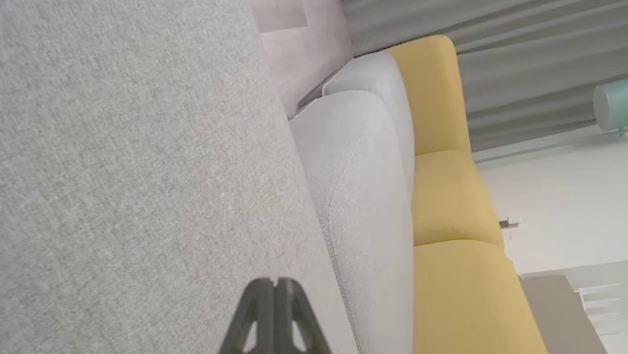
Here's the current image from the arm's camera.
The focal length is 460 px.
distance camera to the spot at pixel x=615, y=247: 1.98 metres.
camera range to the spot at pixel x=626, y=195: 2.41 metres.
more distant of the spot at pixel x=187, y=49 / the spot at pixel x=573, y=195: The spot at pixel x=573, y=195.
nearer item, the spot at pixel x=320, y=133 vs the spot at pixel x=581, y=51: The spot at pixel x=320, y=133.
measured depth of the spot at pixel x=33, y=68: 0.15 metres.
